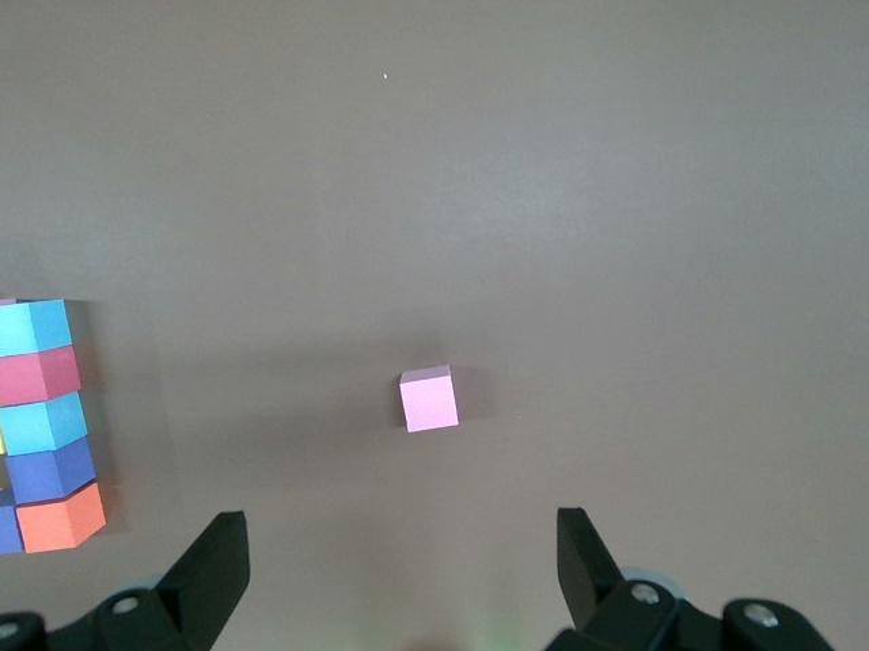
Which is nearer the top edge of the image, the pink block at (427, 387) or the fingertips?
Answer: the pink block at (427, 387)
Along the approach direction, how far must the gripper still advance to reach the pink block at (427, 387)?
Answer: 17.4 inches
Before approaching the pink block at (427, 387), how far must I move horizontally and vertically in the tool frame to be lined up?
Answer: right by 0.1 inches, down by 2.4 inches
